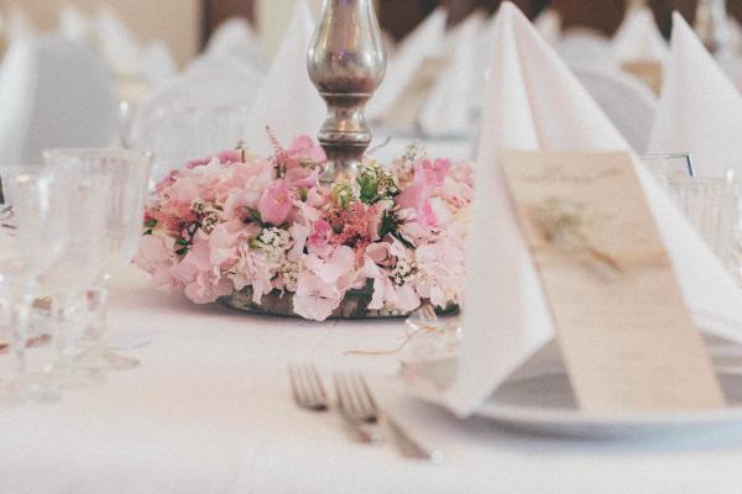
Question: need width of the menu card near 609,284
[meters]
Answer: To fit around the menu card near 609,284, the fingers should spread 0.08 m.

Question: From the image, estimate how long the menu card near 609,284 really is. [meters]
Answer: The real-world length of the menu card near 609,284 comes to approximately 0.18 m.

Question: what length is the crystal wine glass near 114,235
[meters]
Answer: Based on the photo, the length of the crystal wine glass near 114,235 is estimated at 0.16 m.

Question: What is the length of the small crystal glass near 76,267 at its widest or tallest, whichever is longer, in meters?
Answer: The span of the small crystal glass near 76,267 along its longest direction is 0.15 m.

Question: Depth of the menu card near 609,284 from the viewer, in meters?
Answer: The image puts the menu card near 609,284 at a depth of 1.29 m.

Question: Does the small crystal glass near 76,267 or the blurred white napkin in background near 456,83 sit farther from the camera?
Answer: Of the small crystal glass near 76,267 and the blurred white napkin in background near 456,83, the one with the larger depth is the blurred white napkin in background.

